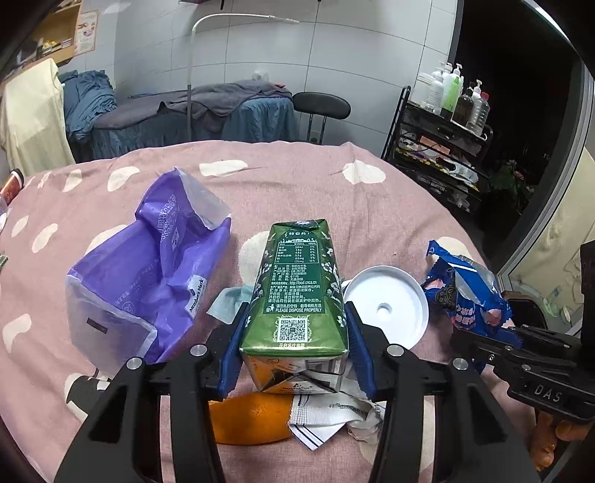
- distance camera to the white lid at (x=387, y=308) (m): 0.147
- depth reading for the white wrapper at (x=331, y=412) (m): 0.103
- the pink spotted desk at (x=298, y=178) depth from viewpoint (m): 0.274
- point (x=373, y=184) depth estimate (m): 0.277
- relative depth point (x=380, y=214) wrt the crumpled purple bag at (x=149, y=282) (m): 0.114
